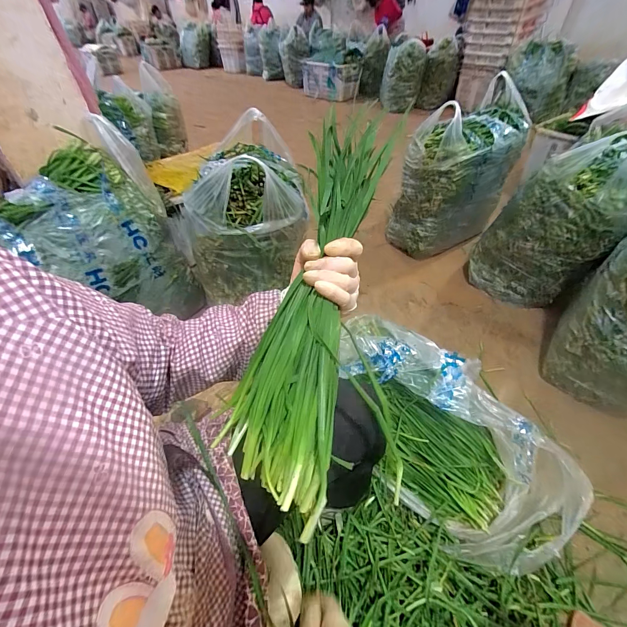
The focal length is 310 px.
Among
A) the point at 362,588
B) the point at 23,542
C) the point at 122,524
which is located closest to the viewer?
the point at 23,542

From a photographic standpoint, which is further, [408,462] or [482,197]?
[482,197]

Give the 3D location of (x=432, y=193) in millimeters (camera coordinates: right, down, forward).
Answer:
(509, -515, 1344)

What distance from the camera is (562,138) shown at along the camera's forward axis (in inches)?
74.10

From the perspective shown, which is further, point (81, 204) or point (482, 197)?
point (482, 197)

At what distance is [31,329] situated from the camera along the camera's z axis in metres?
0.20

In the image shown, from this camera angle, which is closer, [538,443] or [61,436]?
[61,436]

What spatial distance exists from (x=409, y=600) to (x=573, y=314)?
3.003ft

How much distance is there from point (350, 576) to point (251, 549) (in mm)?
307

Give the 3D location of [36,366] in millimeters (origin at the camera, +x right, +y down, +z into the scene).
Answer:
(-170, 32, 193)

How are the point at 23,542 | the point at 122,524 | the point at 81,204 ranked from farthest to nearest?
the point at 81,204, the point at 122,524, the point at 23,542

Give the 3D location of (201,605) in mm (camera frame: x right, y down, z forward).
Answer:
(-108, 280, 301)

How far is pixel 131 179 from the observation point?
0.91 metres

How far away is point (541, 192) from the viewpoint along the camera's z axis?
1.09 m

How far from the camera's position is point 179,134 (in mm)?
2136

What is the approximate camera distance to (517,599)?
625 mm

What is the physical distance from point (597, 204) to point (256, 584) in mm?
1278

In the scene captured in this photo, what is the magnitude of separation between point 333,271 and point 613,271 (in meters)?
0.91

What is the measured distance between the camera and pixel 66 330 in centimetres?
21.0

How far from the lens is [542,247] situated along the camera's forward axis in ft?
3.70

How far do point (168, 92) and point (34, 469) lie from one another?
2.52 metres

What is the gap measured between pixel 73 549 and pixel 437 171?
1.46 metres

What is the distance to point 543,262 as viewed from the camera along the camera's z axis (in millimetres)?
1166
